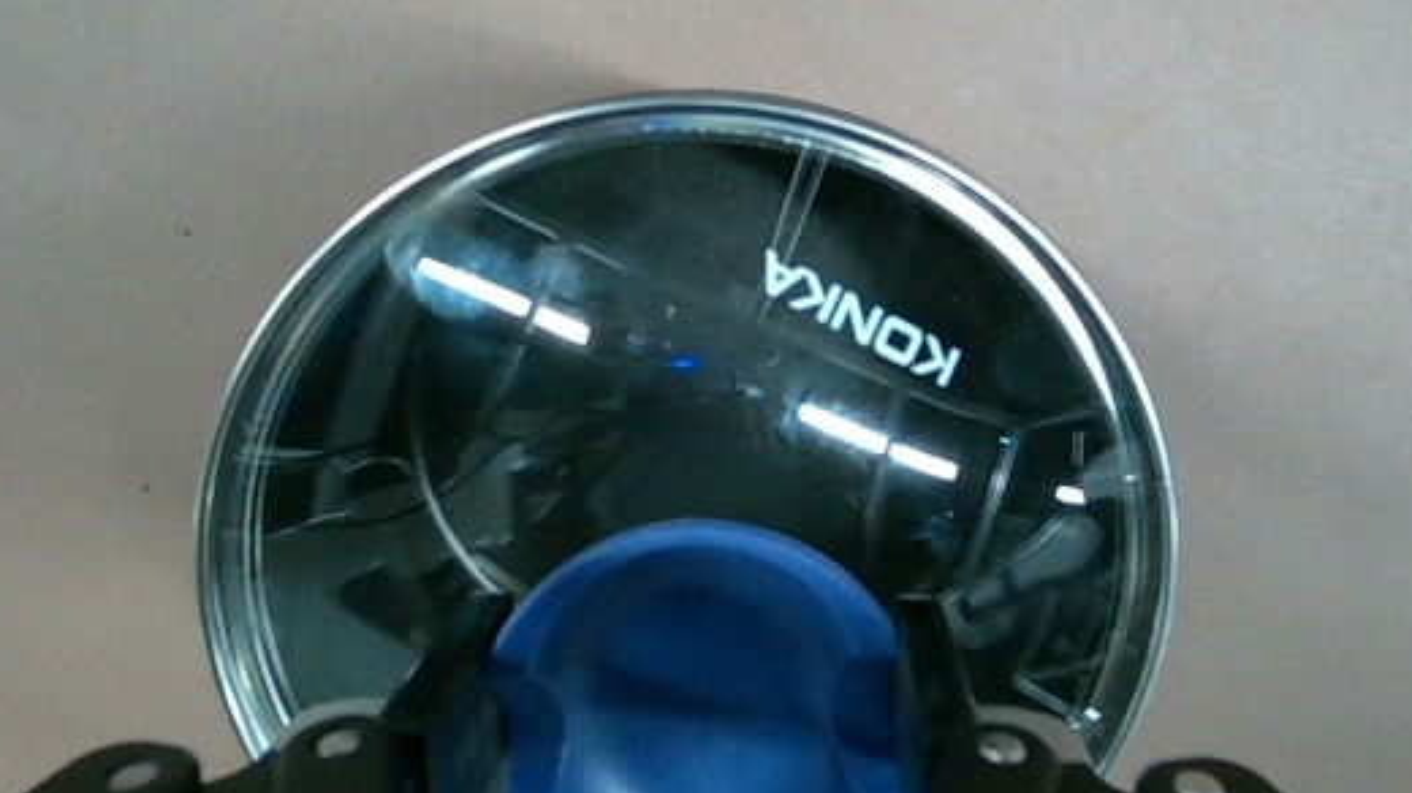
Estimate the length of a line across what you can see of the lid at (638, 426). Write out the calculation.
Physical span ≈ 15.6 cm
Edge pixels: (222, 421), (1159, 433)
Span in pixels = √((1159 − 222)² + (433 − 421)²) = 937 px
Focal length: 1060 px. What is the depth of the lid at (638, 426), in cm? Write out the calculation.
Depth = focal length × physical span ÷ span in pixels = 1060 × 15.6 ÷ 937 = 17.6 cm
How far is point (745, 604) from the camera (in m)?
0.146
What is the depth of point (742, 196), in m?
0.182
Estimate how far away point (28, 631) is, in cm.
27.3
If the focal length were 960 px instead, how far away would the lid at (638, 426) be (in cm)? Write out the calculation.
Depth = focal length × physical span ÷ span in pixels = 960 × 15.6 ÷ 937 = 16.0 cm
